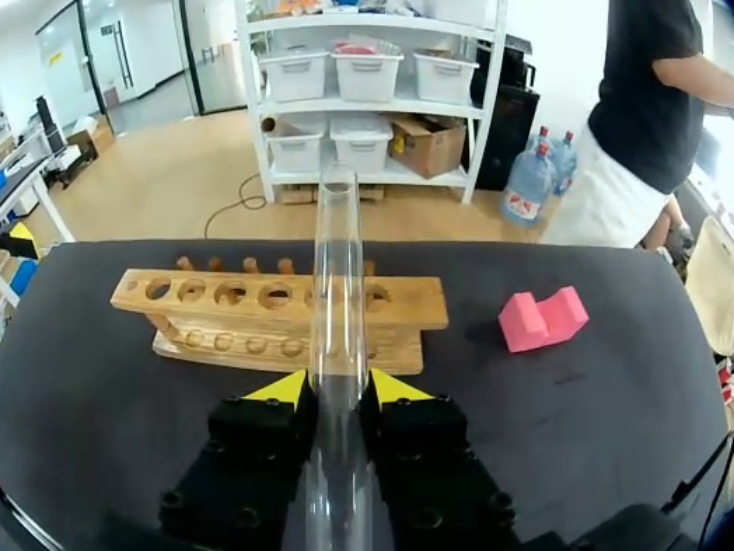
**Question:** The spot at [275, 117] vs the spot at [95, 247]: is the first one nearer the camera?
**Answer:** no

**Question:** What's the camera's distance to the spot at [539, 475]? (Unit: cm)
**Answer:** Its depth is about 17 cm.

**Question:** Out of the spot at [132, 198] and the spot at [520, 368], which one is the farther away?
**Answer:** I'd go with the spot at [132, 198].

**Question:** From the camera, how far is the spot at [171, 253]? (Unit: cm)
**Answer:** Close to 30 cm.

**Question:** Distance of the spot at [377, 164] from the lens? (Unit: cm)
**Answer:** About 145 cm from the camera.

